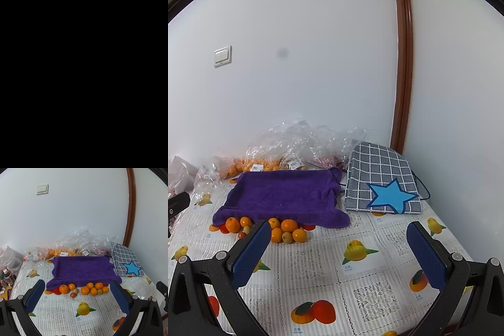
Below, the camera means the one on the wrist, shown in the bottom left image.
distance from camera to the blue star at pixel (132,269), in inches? 18.9
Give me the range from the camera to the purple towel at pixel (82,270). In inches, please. 18.4
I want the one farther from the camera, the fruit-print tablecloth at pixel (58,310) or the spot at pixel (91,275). spot at pixel (91,275)
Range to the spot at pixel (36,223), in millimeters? 502
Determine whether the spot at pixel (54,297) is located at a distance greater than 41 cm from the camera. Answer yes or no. no
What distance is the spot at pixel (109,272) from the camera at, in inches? 18.2
